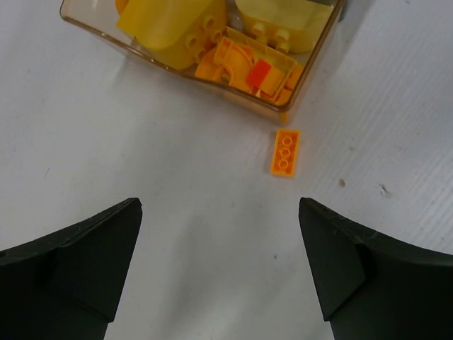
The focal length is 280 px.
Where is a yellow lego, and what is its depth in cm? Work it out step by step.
Pixel: (285, 150)
Opposite edges: (282, 175), (289, 130)
Size in the image = sqrt((289 - 282)^2 + (175 - 130)^2) = 46 px
Physical size: about 3.2 cm
Distance = focal length * physical size / size in the image = 280 * 3.2 / 46 = 19.5 cm
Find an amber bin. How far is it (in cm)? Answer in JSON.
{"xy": [95, 15], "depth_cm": 19.2}
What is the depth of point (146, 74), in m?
0.230
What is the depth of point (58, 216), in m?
0.248
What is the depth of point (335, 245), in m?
0.098
